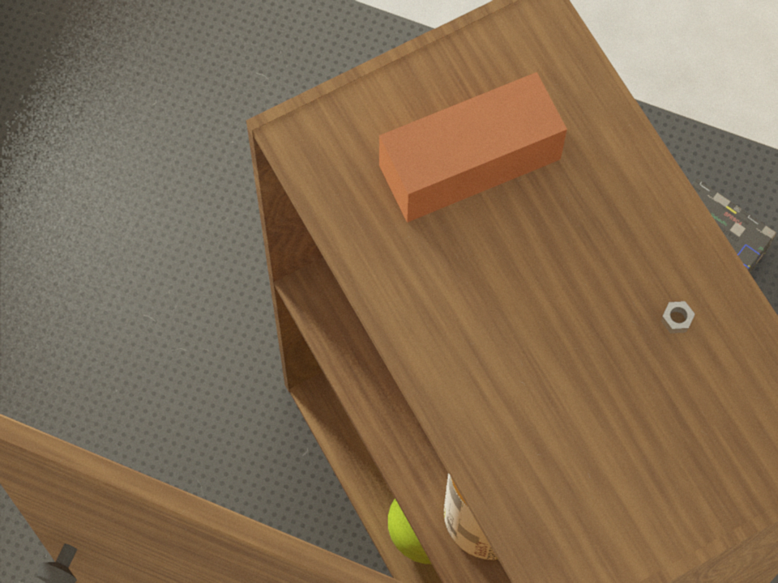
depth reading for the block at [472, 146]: 111.8cm
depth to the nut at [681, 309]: 112.3cm
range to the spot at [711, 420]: 110.4cm
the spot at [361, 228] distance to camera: 114.5cm
